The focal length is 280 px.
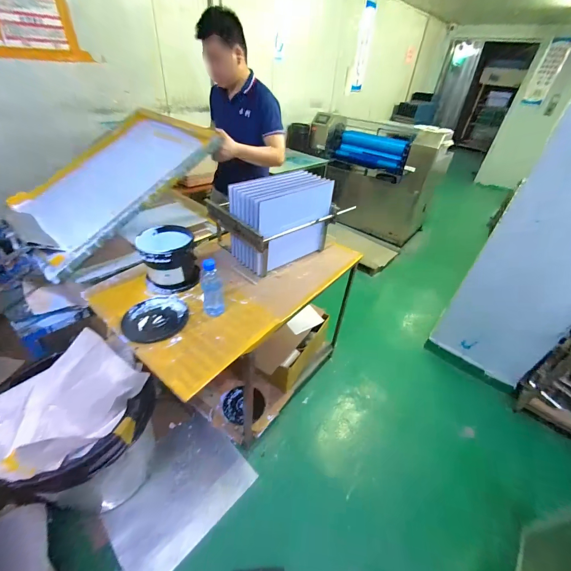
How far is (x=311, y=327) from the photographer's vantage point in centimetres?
164.1

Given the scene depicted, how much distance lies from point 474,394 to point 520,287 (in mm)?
767

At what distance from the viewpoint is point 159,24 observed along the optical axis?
6.150 ft

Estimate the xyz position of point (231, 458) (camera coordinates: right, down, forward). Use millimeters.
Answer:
(-258, 824, 1318)

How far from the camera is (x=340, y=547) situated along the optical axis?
49.65 inches

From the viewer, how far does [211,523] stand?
1.167m

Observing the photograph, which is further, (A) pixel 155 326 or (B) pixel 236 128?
(B) pixel 236 128

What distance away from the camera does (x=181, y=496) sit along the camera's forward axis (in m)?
1.234

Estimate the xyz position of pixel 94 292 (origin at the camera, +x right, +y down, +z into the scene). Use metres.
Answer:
(-0.698, 0.026, 1.017)

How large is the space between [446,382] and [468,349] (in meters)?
0.298

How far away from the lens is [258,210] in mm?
1007

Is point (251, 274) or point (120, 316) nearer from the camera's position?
point (120, 316)

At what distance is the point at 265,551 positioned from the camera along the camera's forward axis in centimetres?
123.3

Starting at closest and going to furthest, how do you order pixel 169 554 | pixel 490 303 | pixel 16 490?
pixel 16 490, pixel 169 554, pixel 490 303

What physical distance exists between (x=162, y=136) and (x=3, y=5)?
3.078 feet

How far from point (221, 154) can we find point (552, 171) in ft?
4.975

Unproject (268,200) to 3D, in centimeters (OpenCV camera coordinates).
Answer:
(-6.2, -31.0, 101.5)

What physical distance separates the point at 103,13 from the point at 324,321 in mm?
2256

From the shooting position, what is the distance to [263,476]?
1.355 m

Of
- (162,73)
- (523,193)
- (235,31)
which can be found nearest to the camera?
(235,31)

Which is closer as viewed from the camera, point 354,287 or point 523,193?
point 523,193

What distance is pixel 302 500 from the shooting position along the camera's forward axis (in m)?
1.374

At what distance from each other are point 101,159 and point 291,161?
166.1 cm
